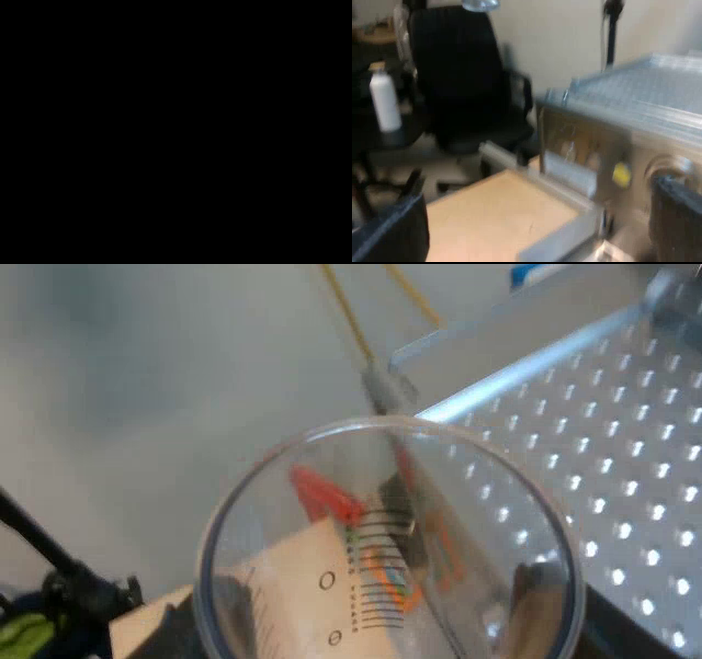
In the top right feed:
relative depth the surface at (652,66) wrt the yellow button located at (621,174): 6.1 inches
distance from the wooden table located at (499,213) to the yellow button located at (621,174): 17.4 inches
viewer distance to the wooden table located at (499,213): 26.8 inches
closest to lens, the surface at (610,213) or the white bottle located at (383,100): the surface at (610,213)
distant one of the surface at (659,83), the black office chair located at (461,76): the black office chair located at (461,76)
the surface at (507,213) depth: 26.7 inches
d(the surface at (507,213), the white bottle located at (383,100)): 31.9 inches
